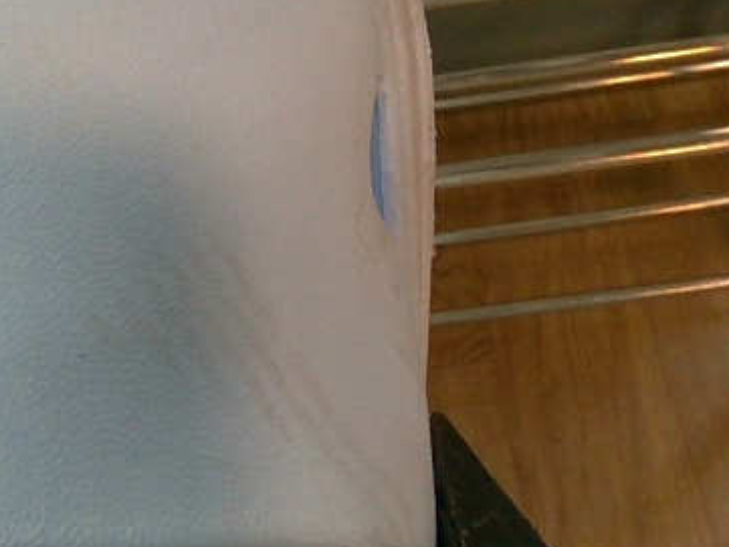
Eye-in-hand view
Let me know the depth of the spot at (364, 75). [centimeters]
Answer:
8.2
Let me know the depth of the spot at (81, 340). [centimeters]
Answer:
6.1
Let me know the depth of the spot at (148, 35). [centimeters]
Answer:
6.7
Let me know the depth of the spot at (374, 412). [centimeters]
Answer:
7.3
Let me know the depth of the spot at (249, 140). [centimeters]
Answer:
6.8
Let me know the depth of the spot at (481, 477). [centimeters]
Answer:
8.2
